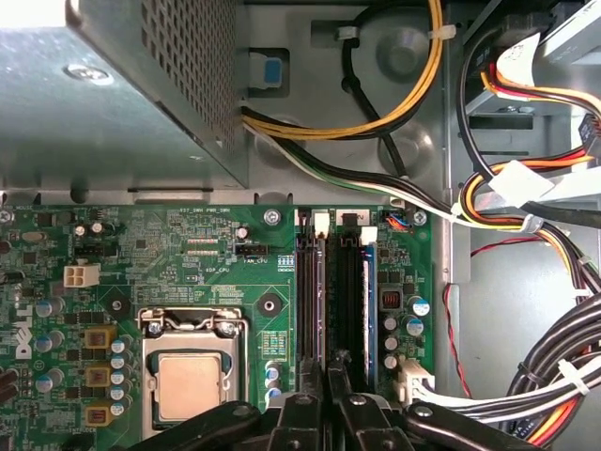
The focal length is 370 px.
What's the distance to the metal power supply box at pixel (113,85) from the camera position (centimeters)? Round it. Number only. 6
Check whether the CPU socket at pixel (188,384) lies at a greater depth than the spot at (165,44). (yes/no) yes
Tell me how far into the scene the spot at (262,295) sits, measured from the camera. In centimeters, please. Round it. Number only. 18
